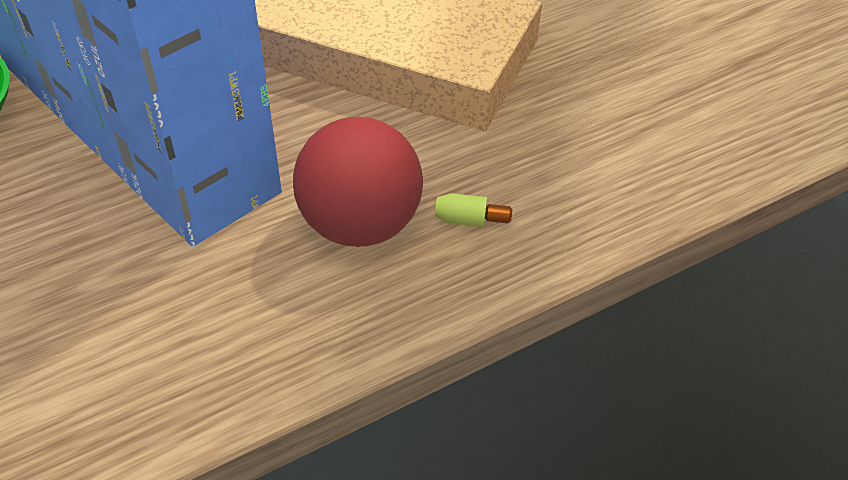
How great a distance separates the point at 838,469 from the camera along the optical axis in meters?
1.419

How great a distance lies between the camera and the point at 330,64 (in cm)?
53.8

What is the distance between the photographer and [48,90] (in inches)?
20.12

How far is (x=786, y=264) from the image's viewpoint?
5.560 ft

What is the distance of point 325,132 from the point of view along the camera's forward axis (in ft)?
1.423

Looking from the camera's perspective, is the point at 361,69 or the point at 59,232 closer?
the point at 59,232

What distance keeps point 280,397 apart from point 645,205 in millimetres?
223

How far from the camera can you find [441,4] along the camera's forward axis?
0.557m

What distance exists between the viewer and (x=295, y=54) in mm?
544

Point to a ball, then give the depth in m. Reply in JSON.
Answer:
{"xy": [357, 181], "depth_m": 0.420}

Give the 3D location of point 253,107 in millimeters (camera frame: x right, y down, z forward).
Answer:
(-83, -64, 437)

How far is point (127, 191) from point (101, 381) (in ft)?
0.398

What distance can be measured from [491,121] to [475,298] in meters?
0.132

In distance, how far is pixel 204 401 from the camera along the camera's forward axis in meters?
0.405

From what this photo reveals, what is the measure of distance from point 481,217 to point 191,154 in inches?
5.86

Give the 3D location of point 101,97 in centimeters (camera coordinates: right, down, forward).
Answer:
(-15.9, -7.0, 44.3)

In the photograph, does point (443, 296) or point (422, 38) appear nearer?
point (443, 296)

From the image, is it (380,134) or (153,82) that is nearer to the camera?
(153,82)
